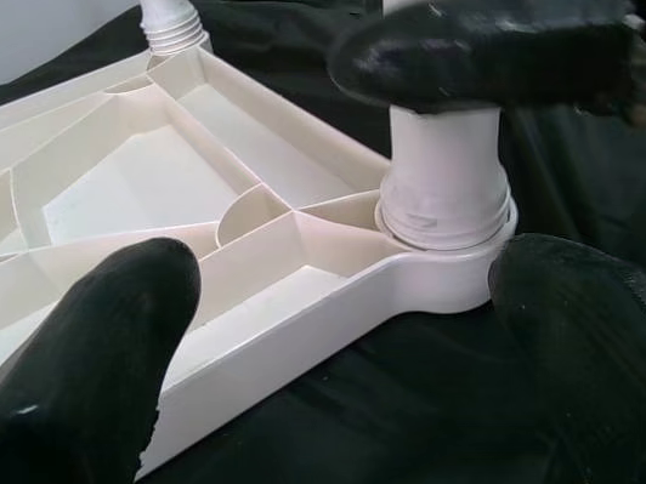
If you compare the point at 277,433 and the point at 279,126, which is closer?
the point at 277,433

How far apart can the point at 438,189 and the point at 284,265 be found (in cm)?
5.8

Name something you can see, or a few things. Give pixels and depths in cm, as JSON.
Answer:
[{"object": "socket", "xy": [457, 278], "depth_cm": 13.7}]

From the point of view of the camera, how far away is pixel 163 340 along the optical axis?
0.080 m

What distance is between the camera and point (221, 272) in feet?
0.488

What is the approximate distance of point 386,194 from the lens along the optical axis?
13.9cm

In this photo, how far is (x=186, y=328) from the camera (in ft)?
0.309

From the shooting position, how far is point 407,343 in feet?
0.477

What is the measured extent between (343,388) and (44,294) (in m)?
0.106

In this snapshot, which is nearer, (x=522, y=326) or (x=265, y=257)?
(x=522, y=326)

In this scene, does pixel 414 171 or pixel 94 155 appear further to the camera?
pixel 94 155

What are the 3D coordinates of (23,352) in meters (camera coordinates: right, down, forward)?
(-0.038, 0.014, 0.061)

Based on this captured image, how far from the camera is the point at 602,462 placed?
69 mm

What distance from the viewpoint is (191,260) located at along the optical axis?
95 mm

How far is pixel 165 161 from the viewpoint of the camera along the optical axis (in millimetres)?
233

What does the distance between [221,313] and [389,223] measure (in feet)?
0.199

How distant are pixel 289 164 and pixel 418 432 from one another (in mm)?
126

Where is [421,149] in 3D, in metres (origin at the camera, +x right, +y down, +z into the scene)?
(0.024, -0.022, 0.120)
